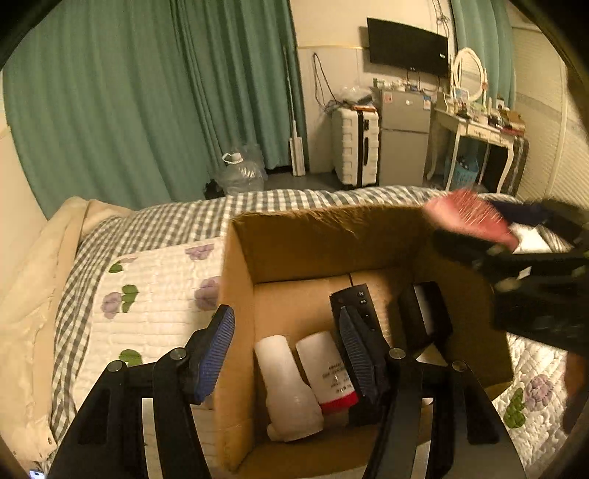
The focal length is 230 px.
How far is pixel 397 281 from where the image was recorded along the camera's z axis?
0.832 ft

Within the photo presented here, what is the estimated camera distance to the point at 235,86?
4.926 feet

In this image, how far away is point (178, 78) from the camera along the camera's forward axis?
1.25 metres

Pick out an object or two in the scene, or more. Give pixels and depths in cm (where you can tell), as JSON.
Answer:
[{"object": "white suitcase", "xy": [355, 147], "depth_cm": 139.5}, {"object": "card", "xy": [468, 217], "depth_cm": 11.0}, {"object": "dressing table", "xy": [479, 125]}, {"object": "small fridge", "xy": [403, 140], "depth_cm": 132.3}, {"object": "floral quilted mat", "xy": [158, 287], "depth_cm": 26.6}, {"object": "black remote", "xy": [355, 306]}]

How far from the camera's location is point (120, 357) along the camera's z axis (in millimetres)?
206

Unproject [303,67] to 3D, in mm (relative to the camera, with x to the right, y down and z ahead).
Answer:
(142, -1463, 1349)

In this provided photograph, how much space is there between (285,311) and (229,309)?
0.453 feet

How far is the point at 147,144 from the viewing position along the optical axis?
1063mm

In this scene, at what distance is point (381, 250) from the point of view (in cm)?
23.5

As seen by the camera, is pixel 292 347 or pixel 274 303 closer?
pixel 292 347

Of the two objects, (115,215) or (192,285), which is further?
(115,215)

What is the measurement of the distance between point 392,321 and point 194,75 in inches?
83.56

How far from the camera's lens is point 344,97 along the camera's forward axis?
1281 millimetres

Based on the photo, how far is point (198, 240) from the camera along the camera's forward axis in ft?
1.04

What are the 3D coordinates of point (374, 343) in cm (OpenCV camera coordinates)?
(3.6, 3.6, 8.1)

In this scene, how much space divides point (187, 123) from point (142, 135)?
598mm

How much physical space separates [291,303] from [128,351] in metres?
0.22

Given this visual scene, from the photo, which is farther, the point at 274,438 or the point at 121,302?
the point at 121,302
